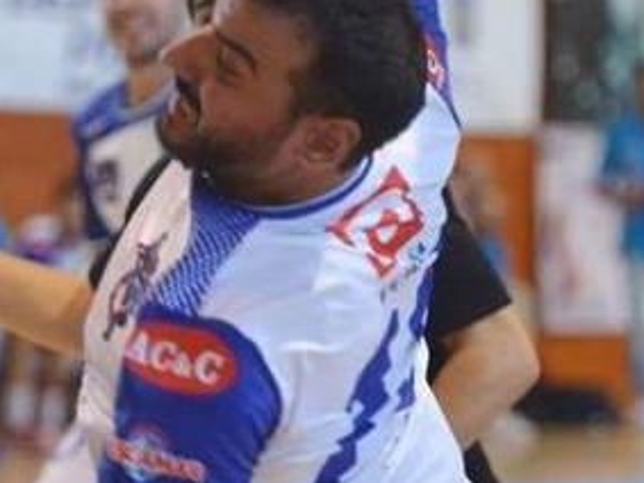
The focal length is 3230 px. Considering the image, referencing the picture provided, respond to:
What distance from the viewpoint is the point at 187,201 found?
3.97 m

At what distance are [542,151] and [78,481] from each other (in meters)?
15.3

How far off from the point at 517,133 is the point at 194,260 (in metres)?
18.3

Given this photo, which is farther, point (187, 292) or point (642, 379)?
point (642, 379)

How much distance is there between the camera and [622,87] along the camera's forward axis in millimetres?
22722

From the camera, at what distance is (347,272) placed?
3.91m

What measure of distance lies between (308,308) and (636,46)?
19.2 meters

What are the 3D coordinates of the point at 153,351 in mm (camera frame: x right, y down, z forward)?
(-196, 128, 3757)

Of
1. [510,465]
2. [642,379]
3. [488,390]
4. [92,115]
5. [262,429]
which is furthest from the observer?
[642,379]

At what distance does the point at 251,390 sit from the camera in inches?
148

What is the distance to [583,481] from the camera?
17.0 meters

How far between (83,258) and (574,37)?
18.1 feet

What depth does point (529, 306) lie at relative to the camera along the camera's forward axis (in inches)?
851

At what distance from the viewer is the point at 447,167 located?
428cm

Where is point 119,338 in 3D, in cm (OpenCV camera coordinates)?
(-25, 12, 400)

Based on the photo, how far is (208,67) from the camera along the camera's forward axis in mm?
3905

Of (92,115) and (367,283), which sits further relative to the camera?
(92,115)

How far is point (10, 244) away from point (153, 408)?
49.1 feet

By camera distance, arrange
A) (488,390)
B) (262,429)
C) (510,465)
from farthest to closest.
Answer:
(510,465), (488,390), (262,429)

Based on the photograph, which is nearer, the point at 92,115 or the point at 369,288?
the point at 369,288

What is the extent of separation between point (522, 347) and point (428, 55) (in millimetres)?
1008

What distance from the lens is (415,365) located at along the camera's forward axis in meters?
4.19

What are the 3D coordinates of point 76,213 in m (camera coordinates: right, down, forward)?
(-1.39, -0.16, 18.25)
